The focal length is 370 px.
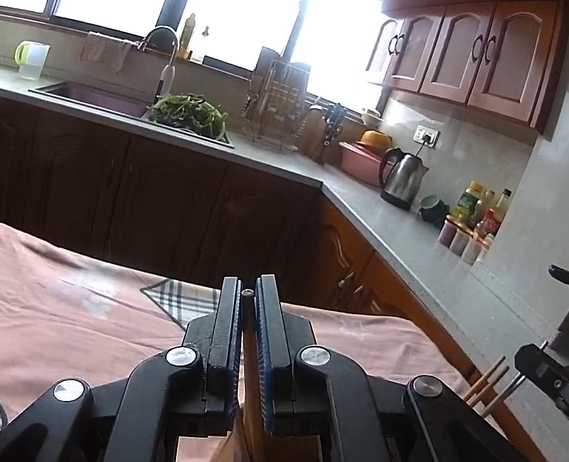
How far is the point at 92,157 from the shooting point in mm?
1123

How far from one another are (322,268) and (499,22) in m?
1.061

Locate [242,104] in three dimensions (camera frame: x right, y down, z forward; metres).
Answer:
(-0.197, -0.611, 1.693)

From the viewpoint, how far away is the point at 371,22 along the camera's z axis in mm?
1783

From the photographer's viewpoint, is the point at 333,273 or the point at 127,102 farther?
the point at 127,102

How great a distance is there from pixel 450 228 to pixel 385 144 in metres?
0.713

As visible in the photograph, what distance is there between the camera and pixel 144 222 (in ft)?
4.208

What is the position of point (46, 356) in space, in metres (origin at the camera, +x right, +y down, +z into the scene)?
(-0.239, 0.138, 0.304)

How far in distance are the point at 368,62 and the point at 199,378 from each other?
6.475 ft

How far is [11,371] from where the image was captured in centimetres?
26.3

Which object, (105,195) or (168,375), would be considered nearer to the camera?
(168,375)

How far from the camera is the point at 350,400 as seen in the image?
0.230ft

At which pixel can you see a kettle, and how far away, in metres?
(404, 175), 1.480 metres

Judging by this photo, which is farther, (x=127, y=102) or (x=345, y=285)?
(x=127, y=102)

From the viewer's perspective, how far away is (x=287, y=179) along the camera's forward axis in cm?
133.2

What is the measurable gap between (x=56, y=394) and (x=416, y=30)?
5.792 ft

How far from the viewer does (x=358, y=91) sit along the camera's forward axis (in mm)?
2022

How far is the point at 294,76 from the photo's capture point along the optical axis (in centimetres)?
154.6
